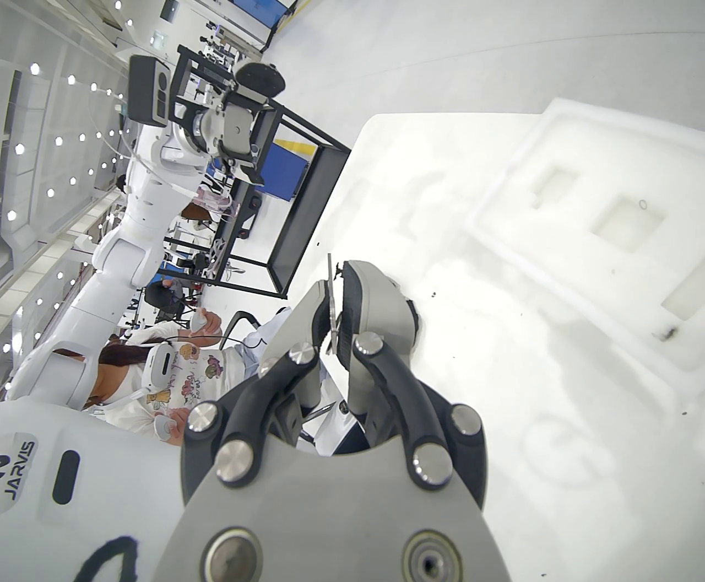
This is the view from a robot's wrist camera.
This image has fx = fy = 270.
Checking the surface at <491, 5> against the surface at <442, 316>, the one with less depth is the surface at <442, 316>.
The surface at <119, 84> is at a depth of 4.713 meters.
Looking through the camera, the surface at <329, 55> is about 2.492 meters away.
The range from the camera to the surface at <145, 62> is 0.257 meters.
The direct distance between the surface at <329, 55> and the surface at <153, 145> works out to 2.912 meters.
